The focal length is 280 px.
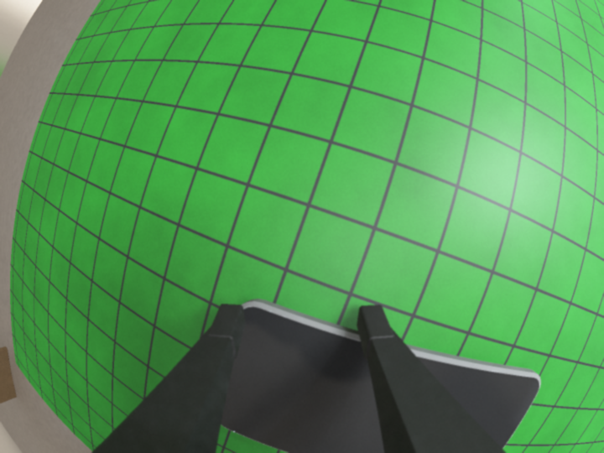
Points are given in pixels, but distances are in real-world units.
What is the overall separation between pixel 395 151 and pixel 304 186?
4.2 cm

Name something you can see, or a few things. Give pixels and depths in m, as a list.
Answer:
- phone [330,388]: 0.104 m

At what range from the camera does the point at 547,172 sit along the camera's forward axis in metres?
0.10

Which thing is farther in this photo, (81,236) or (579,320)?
(81,236)

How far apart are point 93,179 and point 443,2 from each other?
23.7 cm

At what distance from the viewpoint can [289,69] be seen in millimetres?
120

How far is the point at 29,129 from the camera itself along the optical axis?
124.6 cm

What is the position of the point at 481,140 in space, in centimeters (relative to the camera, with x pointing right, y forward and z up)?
(8.1, 10.3, 3.9)

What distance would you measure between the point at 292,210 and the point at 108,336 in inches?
5.60

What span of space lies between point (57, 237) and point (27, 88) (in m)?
2.75

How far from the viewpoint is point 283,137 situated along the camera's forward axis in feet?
0.39

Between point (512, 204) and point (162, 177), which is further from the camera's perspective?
point (162, 177)

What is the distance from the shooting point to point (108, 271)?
137 millimetres

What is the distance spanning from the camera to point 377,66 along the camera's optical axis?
113mm

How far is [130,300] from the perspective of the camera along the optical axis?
133mm

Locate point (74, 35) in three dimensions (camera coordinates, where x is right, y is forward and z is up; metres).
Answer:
(-1.691, 1.212, 1.417)

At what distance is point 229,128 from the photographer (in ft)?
0.41
